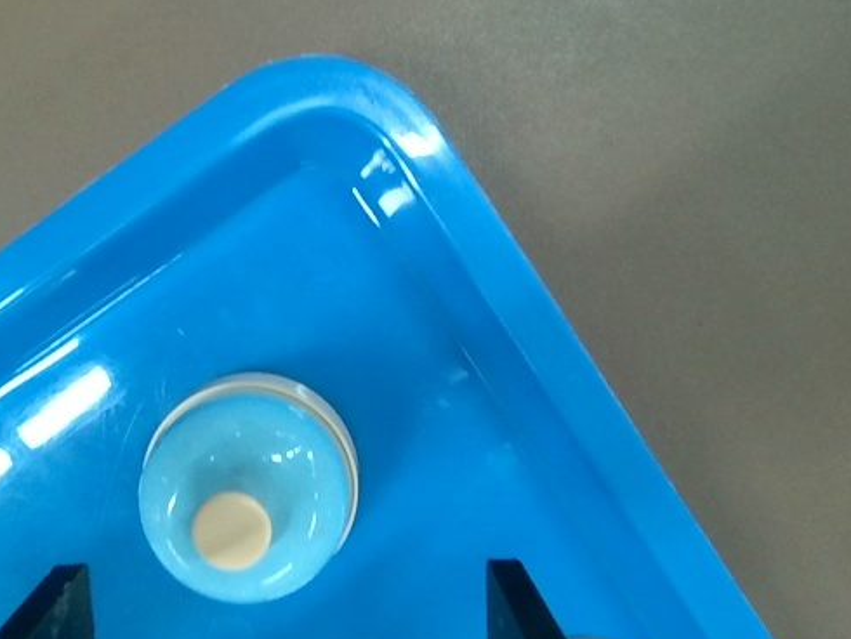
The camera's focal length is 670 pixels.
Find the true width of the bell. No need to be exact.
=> Somewhere near 59 mm.
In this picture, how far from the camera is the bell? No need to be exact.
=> 165 mm, roughly.
